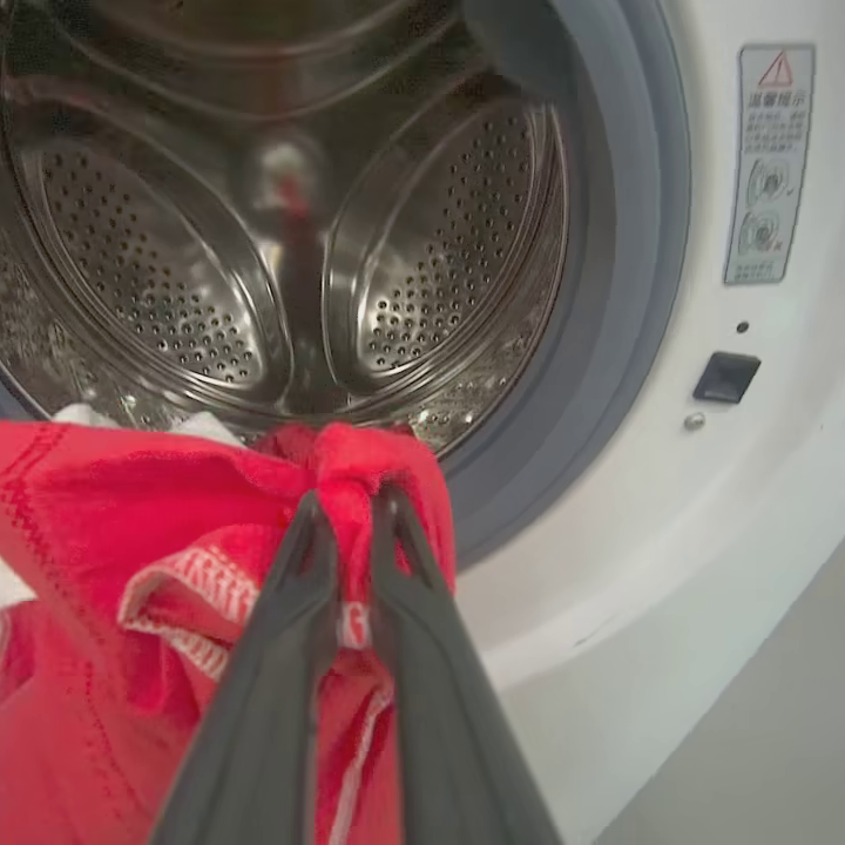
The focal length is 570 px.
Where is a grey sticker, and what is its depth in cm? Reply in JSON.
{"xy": [769, 164], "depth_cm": 19.6}
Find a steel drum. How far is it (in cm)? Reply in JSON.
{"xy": [259, 235], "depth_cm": 54.5}
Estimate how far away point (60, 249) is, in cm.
55.5
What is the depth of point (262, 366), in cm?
62.3
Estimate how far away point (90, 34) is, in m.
0.45
